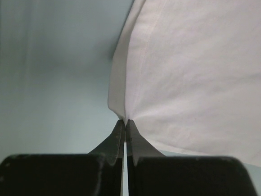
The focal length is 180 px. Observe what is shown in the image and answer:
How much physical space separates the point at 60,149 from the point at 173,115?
148 millimetres

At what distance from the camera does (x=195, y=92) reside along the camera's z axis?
0.715 feet

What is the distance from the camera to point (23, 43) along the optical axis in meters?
0.153

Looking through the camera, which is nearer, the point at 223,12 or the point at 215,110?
the point at 223,12

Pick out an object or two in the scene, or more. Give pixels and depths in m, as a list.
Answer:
- white t-shirt (193,70): 0.204 m

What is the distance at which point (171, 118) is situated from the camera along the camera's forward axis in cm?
22.9

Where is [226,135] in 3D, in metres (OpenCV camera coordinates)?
(0.148, 0.057, 0.270)

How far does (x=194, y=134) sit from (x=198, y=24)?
14.7cm

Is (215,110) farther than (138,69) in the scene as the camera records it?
Yes

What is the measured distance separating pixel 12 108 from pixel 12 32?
7.3 centimetres

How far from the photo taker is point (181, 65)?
0.198 metres

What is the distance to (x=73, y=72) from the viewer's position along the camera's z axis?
17.5 centimetres

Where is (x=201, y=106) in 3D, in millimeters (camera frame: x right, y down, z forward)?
(93, 11, 230)

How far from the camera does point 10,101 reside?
170 millimetres

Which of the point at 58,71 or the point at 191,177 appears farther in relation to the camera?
the point at 58,71

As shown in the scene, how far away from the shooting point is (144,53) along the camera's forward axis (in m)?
0.182

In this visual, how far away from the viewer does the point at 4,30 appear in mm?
145

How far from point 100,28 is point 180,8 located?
0.080 m
